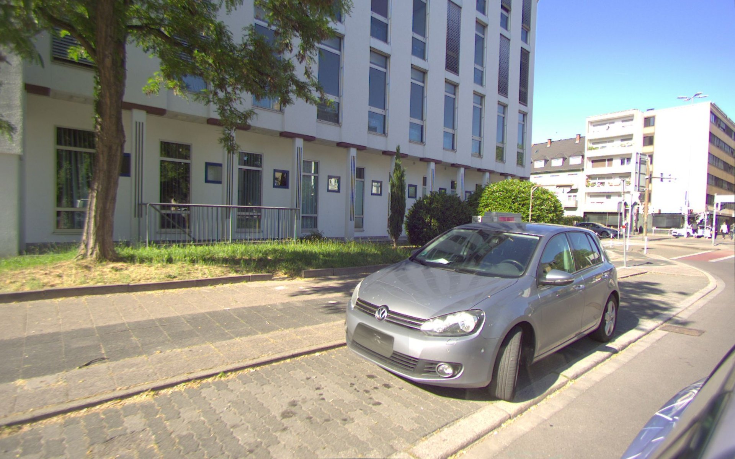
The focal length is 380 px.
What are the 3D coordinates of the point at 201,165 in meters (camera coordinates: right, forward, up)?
(-5.13, 12.06, 1.82)

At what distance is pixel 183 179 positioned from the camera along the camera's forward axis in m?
13.1

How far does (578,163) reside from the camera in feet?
210

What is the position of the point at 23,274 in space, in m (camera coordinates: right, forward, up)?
(-5.15, 5.76, -0.73)

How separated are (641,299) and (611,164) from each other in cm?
6301

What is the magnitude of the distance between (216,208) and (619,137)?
6644cm

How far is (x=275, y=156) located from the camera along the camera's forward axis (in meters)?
13.7

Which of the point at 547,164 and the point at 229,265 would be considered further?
the point at 547,164

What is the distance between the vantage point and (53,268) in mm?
6160

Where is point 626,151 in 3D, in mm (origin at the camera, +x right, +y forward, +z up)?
(40898, 58869, 11006)

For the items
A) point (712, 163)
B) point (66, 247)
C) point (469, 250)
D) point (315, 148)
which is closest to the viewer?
point (469, 250)

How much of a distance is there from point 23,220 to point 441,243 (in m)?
9.32

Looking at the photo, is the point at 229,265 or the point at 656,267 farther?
the point at 656,267

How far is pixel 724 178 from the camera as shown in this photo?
58.3m

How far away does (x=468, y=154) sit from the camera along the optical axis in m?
19.3

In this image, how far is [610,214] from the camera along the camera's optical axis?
54.1m

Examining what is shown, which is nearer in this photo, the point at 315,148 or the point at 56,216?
the point at 56,216

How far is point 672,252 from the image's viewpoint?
20.3m

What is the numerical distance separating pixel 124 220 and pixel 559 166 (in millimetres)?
69951

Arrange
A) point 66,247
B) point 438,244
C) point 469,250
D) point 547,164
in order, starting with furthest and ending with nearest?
point 547,164 → point 66,247 → point 469,250 → point 438,244

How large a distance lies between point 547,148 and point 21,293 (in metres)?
80.3

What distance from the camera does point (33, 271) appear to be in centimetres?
595

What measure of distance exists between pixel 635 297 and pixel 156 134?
12818 millimetres
